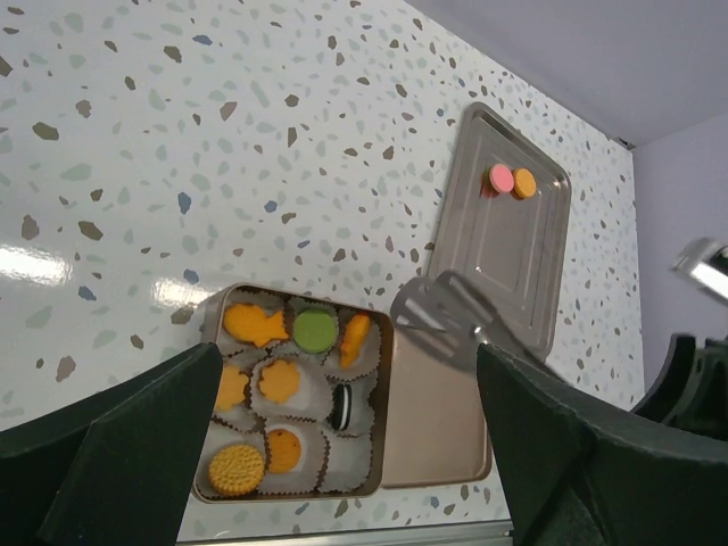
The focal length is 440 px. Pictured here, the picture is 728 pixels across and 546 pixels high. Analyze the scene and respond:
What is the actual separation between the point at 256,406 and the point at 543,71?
0.737 meters

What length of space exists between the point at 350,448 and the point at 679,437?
1.383 ft

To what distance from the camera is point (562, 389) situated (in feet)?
0.326

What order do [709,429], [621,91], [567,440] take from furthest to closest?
[621,91] > [709,429] > [567,440]

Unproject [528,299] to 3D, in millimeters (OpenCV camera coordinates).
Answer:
(242, 36, 683)

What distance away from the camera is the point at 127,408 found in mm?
90

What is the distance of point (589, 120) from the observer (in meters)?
0.875

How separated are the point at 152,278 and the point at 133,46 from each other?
230mm

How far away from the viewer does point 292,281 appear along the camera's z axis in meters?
0.478

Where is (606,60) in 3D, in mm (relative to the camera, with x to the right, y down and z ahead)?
(405, -371, 753)

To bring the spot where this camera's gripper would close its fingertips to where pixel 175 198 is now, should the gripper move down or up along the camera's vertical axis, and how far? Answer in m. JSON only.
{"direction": "up", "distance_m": 0.100}

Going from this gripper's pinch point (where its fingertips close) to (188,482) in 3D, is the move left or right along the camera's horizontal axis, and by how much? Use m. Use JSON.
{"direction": "left", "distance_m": 0.042}

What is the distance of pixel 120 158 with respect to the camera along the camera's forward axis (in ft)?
1.328

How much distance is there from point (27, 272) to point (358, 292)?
1.023 feet

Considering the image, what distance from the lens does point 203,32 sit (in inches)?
18.47

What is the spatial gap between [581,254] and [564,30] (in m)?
0.369

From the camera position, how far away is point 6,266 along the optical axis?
347mm

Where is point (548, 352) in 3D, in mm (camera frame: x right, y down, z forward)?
(273, 116, 678)

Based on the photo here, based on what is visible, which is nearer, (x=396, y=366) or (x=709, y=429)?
(x=709, y=429)

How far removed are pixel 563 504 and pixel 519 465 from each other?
0.079 ft

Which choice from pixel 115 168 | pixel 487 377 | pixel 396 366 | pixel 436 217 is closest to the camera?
pixel 487 377

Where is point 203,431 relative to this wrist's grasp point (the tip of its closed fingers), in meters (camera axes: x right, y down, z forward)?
(-0.042, 0.022, -0.017)

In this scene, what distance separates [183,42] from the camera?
45.6cm

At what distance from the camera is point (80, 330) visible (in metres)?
0.367

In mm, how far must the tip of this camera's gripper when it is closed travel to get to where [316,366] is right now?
318

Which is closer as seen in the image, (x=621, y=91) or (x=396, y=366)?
(x=396, y=366)

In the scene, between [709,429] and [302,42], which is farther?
[302,42]
